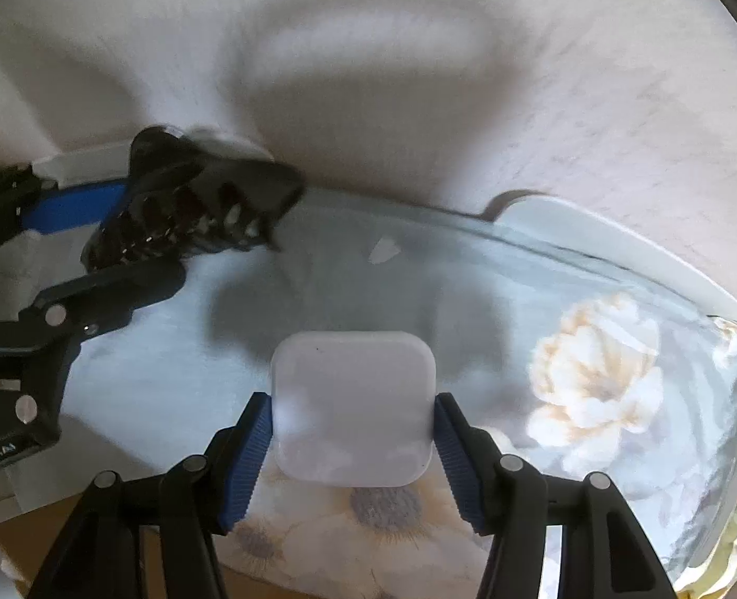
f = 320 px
Quick check: how far is the spot at pixel column 201, row 356 from the spot at pixel column 470, row 359? [centimeters]
Answer: 13.7
What distance is the spot at pixel column 328, row 180 from the camera at? [centimeters]
Answer: 17.5
Give me the depth of the spot at pixel column 371, row 510. [centimeters]
Answer: 13.5
Which is the more distant of the spot at pixel column 475, row 517 and the spot at pixel column 470, row 359?
Answer: spot at pixel column 470, row 359
Can you tell how far the spot at pixel column 85, row 226 is from the camera? [centimeters]
Answer: 15.3
Now find how far the spot at pixel column 371, row 510 is from the spot at pixel column 328, row 180. [centimeters]
Answer: 17.9
I'm wondering how far the spot at pixel column 475, row 517 is from the spot at pixel column 262, row 284. [centimeters]
Answer: 13.6
